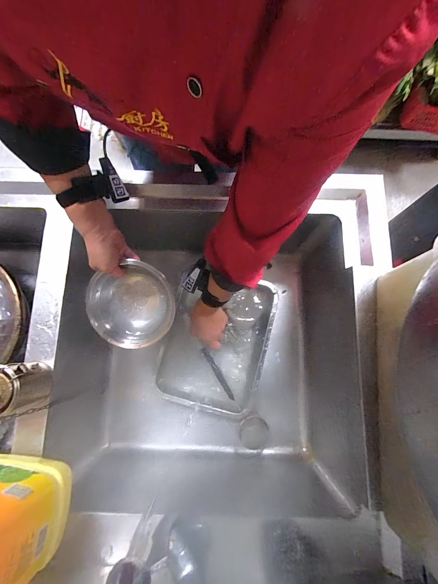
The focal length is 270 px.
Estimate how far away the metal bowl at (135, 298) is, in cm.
53.0
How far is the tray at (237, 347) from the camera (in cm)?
68.2
